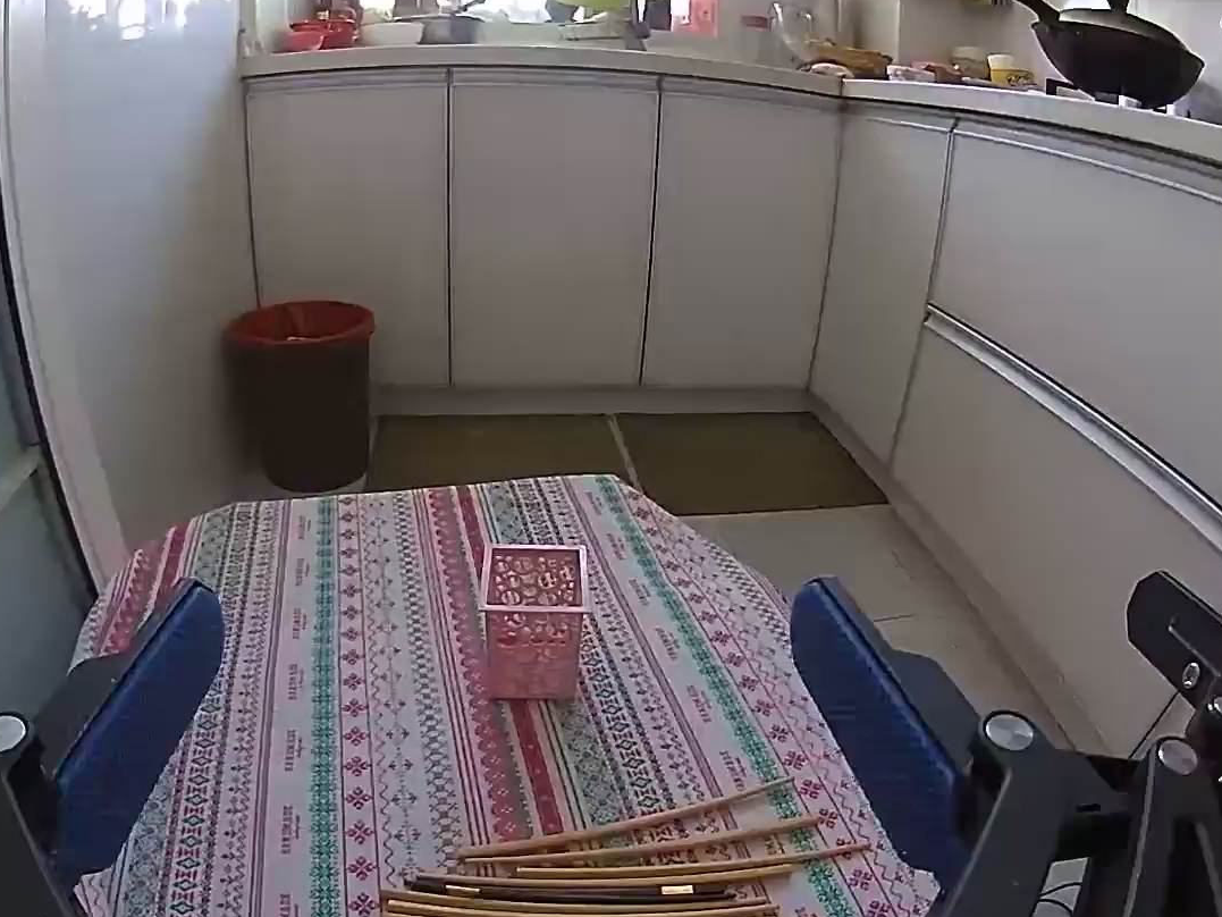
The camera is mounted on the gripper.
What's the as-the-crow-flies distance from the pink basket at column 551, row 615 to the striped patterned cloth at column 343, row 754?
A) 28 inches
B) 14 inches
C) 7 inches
C) 7 inches
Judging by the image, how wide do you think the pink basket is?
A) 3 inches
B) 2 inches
A) 3 inches
